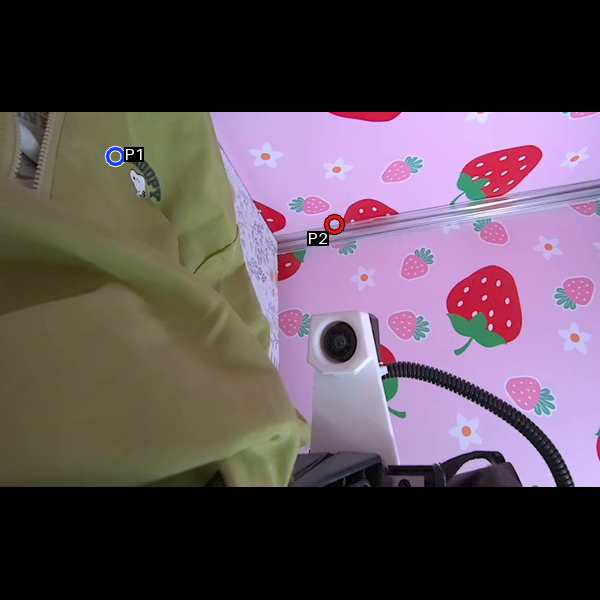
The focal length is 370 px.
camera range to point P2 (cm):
91.3
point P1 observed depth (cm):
35.5
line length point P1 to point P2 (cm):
61.3
